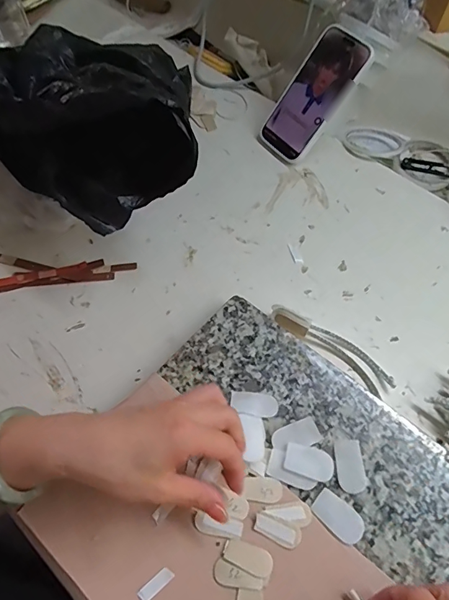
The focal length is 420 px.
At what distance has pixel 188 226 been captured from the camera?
532mm

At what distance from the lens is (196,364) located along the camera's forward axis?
1.346ft

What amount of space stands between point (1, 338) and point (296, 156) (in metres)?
0.438

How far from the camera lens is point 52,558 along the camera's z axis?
33.3 centimetres

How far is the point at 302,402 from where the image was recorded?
0.394 meters

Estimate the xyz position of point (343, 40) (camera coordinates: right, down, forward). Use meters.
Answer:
(0.153, -0.334, 0.540)

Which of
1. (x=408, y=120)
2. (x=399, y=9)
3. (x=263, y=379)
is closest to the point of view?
(x=263, y=379)

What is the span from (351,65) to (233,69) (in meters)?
0.297

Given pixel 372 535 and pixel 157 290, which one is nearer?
pixel 372 535

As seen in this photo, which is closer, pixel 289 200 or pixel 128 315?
pixel 128 315

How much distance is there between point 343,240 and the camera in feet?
1.729

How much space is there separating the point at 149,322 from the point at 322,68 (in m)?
0.408

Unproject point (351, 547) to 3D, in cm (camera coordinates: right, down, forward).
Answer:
(10.2, 19.7, 33.4)

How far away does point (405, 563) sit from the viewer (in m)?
0.331

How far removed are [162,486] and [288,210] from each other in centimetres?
38.3

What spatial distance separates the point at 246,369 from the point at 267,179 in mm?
294

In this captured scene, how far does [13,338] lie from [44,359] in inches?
1.68

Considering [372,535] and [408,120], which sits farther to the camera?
[408,120]

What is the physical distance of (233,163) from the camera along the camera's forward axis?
592mm

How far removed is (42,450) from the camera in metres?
0.276

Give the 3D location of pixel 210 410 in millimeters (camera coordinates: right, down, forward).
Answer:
(-11, 85, 323)

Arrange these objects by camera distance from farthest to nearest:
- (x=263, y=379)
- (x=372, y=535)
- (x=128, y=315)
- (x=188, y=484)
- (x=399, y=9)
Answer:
1. (x=399, y=9)
2. (x=128, y=315)
3. (x=263, y=379)
4. (x=372, y=535)
5. (x=188, y=484)

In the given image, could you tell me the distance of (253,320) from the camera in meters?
0.438
